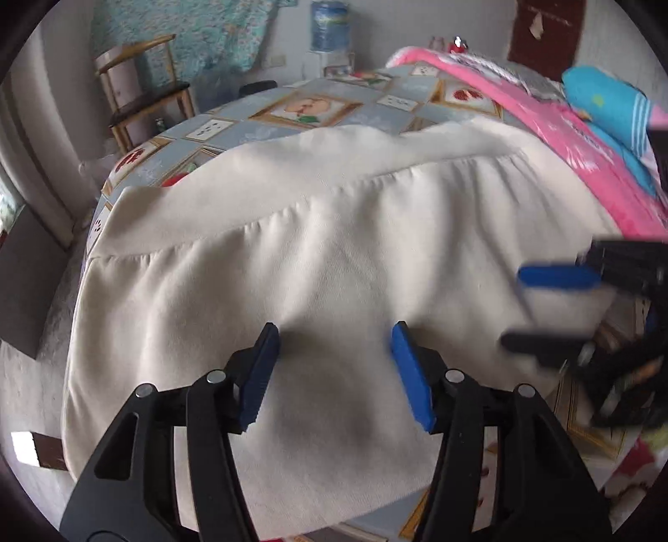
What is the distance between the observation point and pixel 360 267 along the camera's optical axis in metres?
0.140

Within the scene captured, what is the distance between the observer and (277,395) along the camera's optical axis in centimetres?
10.0

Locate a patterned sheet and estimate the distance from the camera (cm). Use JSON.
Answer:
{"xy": [313, 109], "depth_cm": 32.0}

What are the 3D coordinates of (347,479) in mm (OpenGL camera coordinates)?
(5, -83, -74)

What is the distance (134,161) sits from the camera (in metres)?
0.273

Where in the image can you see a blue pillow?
[605, 104]

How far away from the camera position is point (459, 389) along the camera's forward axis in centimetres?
6.8

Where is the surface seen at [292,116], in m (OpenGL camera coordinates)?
(-0.060, 0.203, -0.305)

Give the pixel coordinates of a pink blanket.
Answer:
(542,124)

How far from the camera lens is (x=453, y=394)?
0.222ft

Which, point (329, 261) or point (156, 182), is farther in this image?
point (156, 182)

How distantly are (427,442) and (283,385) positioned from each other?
6.9 centimetres

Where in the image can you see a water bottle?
[329,25]

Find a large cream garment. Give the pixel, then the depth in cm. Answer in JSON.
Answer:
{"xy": [334, 249], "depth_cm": 14.3}

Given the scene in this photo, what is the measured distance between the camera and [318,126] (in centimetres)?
28.5

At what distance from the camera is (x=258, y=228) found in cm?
15.1

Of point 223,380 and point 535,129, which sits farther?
point 535,129

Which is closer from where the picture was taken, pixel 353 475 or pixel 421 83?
pixel 353 475

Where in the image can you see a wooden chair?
(141,84)

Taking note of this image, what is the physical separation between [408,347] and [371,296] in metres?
0.040

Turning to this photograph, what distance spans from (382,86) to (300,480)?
0.543m

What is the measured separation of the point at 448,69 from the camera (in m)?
0.450

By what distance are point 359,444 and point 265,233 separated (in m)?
0.122
